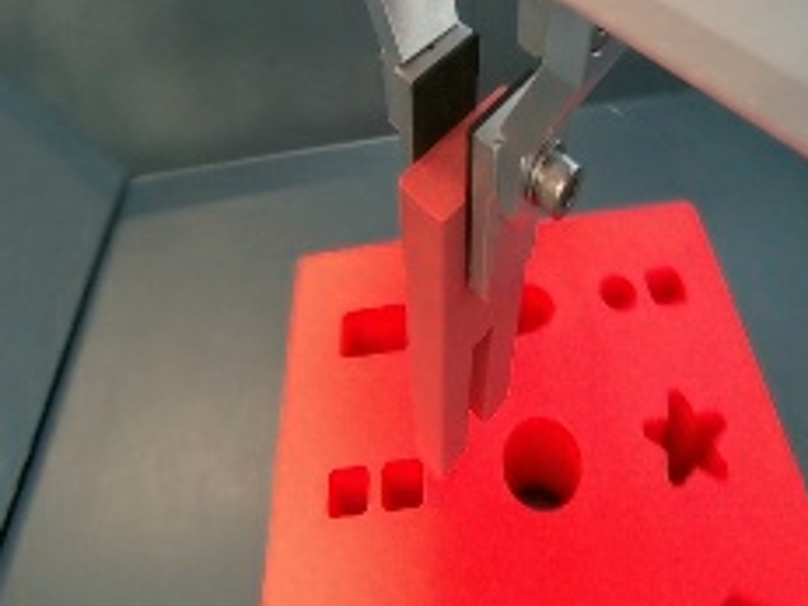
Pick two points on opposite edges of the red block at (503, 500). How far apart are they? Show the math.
Physical size ≈ 22.6 cm
Endpoints: (274, 500), (806, 500)
Size in the image = 806 - 274 = 532 px
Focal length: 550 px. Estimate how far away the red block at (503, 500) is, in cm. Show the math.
Depth = focal length * physical size / size in the image = 550 * 22.6 / 532 = 23.4 cm
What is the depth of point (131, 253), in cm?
40.6
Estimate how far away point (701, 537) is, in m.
0.220
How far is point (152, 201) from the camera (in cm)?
43.4
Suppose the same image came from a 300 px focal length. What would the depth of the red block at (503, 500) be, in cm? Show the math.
Depth = focal length * physical size / size in the image = 300 * 22.6 / 532 = 12.7 cm
